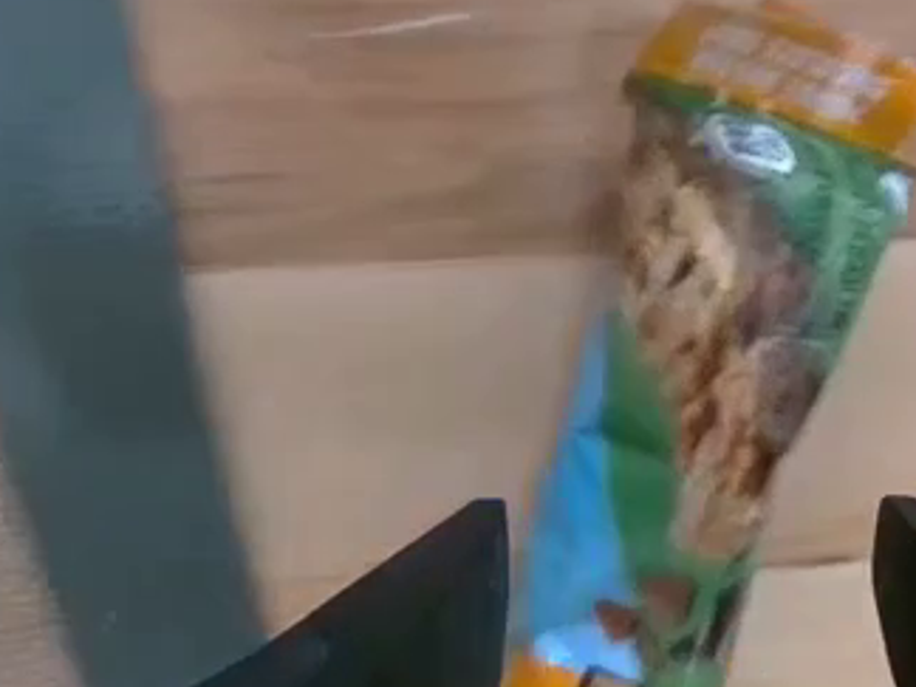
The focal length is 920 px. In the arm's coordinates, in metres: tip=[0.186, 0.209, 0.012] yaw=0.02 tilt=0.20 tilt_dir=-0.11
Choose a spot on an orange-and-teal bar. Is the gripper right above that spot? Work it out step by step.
Orange-and-teal bar: at (719, 402)
Spot straight below the gripper: (673, 505)
Gap right in the picture ≈ 0.005 m
Gap up in the picture ≈ 0.013 m
Picture right, in the arm's axes = (cos(yaw), sin(yaw)) = (cos(0.02), sin(0.02)) = (1.000, 0.020)
Picture up, in the arm's axes = (-sin(yaw), cos(yaw)) = (-0.020, 1.000)
Move = gap right × picture right + gap up × picture up = 0.005 × (1.000, 0.020) + 0.013 × (-0.020, 1.000) = (0.005, 0.013) m
New position = tip + move = (0.186, 0.209) + (0.005, 0.013) = (0.191, 0.222) m
Length of the move = √(0.005² + 0.013²) = 0.014 m
Lined up (within 0.02 m)? 0.014 < 0.02, so yes
